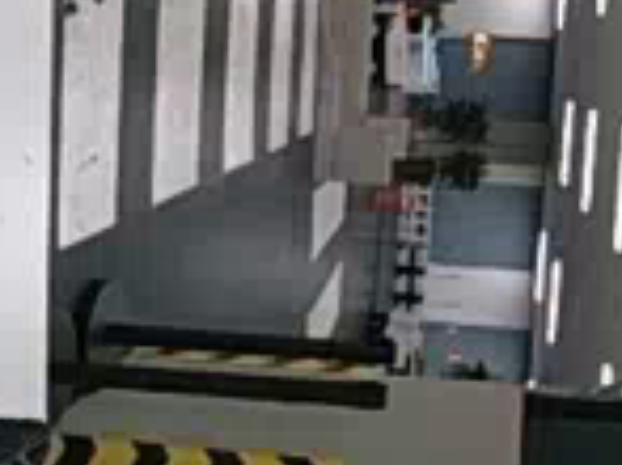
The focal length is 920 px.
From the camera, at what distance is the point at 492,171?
1092.3 centimetres

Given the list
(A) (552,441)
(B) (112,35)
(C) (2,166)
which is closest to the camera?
(C) (2,166)

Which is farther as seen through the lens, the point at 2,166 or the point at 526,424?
the point at 526,424

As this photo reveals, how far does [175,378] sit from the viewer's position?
236.3 centimetres

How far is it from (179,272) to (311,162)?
302.0cm

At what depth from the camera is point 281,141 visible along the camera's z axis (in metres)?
5.398

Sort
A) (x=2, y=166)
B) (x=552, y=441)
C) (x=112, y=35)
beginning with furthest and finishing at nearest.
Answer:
(x=112, y=35) > (x=552, y=441) > (x=2, y=166)

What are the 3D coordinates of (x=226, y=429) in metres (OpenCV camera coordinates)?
(-0.220, 0.519, 2.551)

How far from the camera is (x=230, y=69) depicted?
4.114 m

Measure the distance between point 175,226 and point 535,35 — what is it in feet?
25.391

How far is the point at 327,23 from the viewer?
22.098ft

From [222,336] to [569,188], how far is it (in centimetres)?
767.5

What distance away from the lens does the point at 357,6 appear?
7218 mm

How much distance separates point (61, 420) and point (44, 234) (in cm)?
201.9

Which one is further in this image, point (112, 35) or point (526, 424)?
point (112, 35)

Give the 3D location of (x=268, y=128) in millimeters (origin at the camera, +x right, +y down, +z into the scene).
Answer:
(-222, -569, 4992)

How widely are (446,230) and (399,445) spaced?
28.155ft

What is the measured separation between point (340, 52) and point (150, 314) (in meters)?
4.064

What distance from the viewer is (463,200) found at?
10.965 metres

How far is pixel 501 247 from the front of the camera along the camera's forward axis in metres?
10.893

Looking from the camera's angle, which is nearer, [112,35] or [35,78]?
[35,78]

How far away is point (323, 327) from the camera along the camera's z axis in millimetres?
7861

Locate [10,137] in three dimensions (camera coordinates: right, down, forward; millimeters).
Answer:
(-182, -59, 575)
